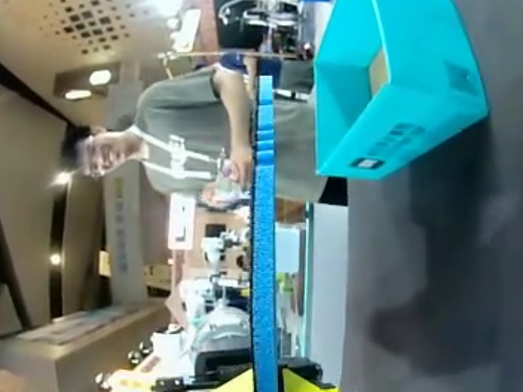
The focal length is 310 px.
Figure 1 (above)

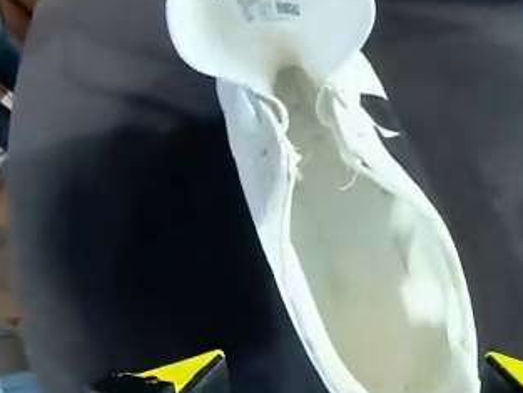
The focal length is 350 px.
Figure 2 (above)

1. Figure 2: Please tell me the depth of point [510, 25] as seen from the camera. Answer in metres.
Approximately 0.24 meters.
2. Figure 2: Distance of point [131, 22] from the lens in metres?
About 0.34 meters from the camera.
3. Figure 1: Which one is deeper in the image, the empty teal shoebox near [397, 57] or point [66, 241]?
point [66, 241]
